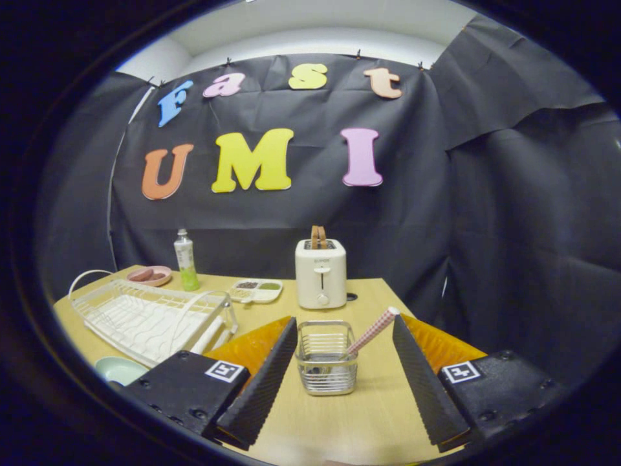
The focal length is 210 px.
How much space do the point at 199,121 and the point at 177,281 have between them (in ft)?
2.731

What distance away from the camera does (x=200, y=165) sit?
0.793 meters

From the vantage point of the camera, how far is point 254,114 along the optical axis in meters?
0.782

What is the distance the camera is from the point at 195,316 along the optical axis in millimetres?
389

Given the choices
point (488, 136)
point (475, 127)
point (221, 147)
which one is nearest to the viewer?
point (488, 136)

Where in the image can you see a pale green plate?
(116, 370)

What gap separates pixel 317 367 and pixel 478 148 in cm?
89.2

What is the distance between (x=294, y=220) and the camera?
0.819 metres

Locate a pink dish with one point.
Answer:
[150, 276]

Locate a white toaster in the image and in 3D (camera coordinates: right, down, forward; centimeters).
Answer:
(321, 273), at (2.2, 10.5, 46.5)

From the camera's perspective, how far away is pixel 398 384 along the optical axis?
0.651 ft

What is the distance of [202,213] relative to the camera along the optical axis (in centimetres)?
81.1

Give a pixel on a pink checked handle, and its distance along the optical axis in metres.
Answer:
[372,331], 0.163 metres

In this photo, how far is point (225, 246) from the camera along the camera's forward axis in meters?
0.823

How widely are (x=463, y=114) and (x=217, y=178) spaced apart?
110.0 centimetres

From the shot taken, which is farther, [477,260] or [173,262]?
[173,262]

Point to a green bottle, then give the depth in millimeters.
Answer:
(186,260), 561 millimeters

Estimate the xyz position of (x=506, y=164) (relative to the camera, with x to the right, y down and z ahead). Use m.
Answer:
(0.599, -0.268, 0.399)

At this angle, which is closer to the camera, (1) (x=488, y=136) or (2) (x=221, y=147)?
(1) (x=488, y=136)

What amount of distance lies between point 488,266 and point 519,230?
0.674 ft

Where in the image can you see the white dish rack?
(148, 318)

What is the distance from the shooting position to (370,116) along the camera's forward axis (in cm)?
78.4

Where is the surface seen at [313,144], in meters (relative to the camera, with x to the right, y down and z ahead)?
(-0.003, -0.425, 0.799)
